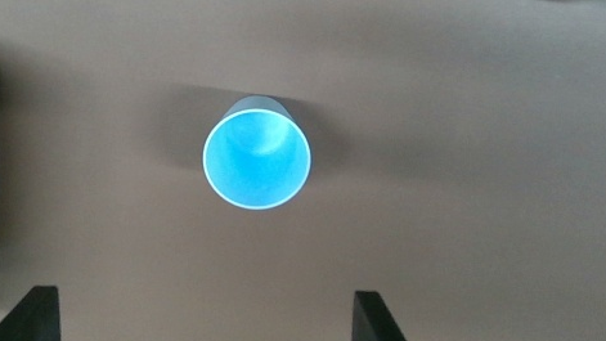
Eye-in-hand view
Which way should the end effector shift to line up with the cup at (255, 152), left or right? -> Right.
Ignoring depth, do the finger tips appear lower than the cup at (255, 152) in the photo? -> Yes.
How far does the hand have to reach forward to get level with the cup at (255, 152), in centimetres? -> About 28 cm.
